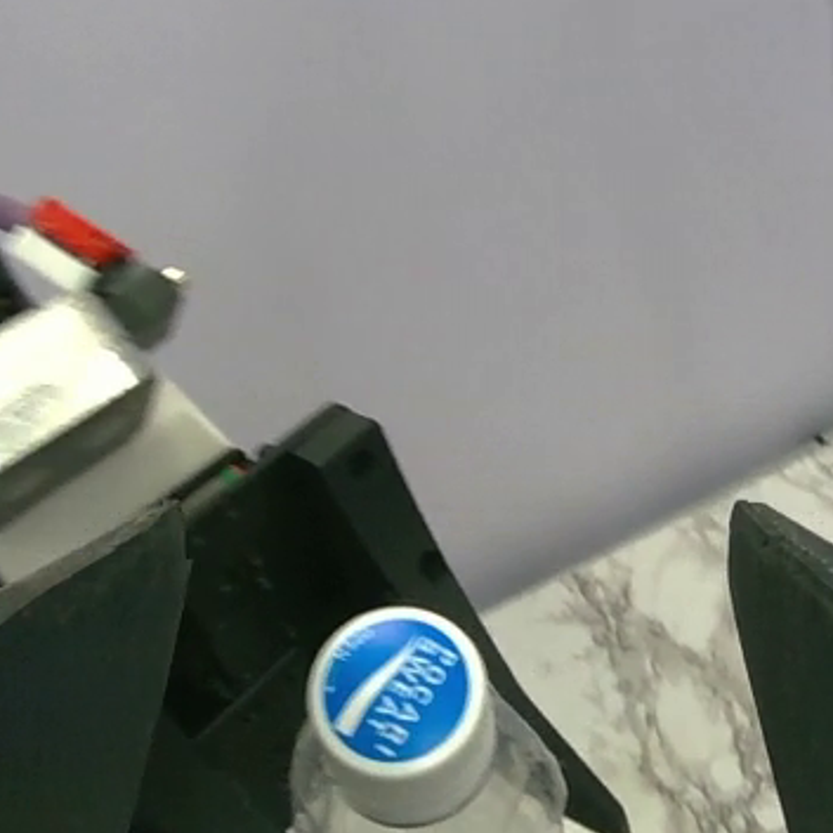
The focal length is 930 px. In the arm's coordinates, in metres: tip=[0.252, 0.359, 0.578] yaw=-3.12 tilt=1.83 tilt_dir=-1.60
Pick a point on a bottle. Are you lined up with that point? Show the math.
Bottle: pixel (428, 798)
Going straight down, the gripper lands at: (527, 752)
Offset right in the picture ~ -0.014 m
Offset up in the picture ~ -0.024 m
Picture right, in the arm's axes = (cos(yaw), sin(yaw)) = (cos(-3.12), sin(-3.12)) = (-1.000, -0.022)
Picture up, in the arm's axes = (-sin(yaw), cos(yaw)) = (0.022, -1.000)
Move = offset right * picture right + offset up * picture up = -0.014 * (-1.000, -0.022) + (-0.024) * (0.022, -1.000) = (0.013, 0.024) m
Goal = tip + move = (0.252, 0.359) + (0.013, 0.024) = (0.265, 0.383) m
Length of the move = sqrt(0.013**2 + 0.024**2) = 0.027 m
Lined up (within 0.02 m)? 0.027 >= 0.02, so no
